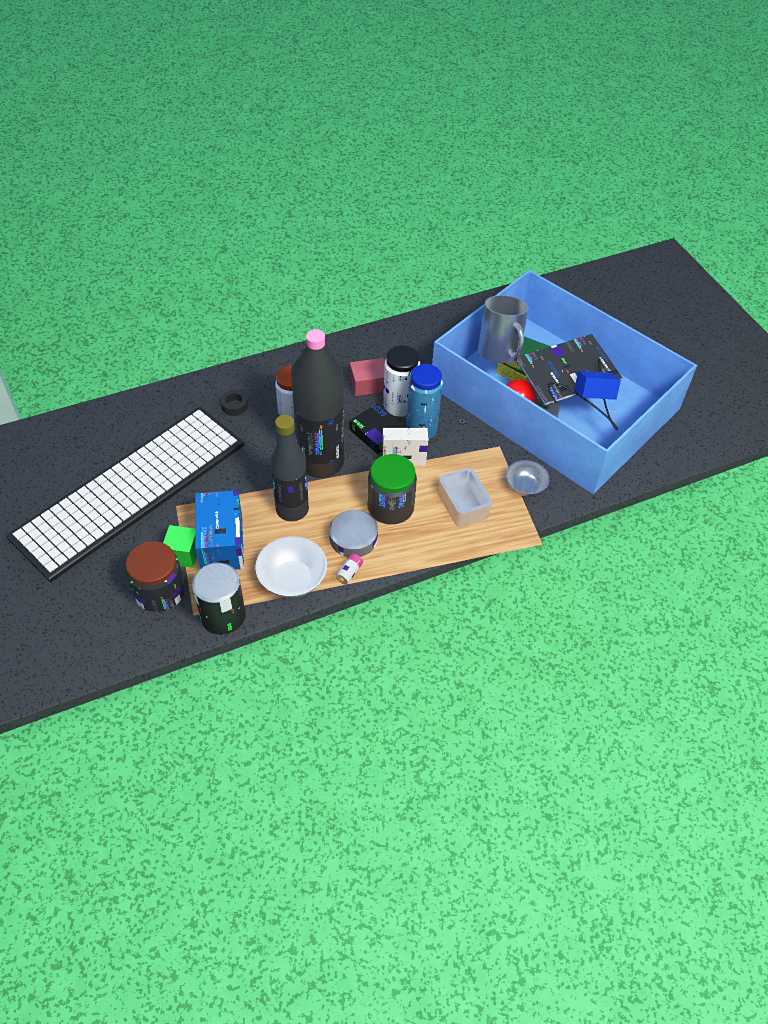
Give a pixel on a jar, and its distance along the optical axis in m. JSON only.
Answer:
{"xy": [391, 489], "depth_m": 1.590}

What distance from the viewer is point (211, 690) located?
231.8cm

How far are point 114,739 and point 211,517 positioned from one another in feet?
3.009

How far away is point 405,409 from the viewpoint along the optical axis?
180.9cm

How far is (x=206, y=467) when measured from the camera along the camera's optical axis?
172.3cm

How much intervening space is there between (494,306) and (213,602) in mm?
805

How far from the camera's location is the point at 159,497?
5.505 ft

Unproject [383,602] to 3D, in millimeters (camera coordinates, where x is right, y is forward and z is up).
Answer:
(-1, 2484, -241)

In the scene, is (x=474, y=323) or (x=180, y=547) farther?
(x=474, y=323)

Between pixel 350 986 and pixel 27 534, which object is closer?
pixel 27 534

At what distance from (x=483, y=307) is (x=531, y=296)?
0.528ft

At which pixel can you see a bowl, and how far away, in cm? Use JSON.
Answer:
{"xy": [527, 478], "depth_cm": 173.9}

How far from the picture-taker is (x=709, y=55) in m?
4.290

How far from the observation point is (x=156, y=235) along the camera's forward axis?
11.132 feet

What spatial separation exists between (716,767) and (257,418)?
1.373 m

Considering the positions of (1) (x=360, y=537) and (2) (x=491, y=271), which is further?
(2) (x=491, y=271)

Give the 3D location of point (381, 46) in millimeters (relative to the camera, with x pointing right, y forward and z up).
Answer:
(-11, 4261, 2125)

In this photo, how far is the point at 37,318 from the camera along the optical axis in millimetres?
3112

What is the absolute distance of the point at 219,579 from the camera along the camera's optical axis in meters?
1.463
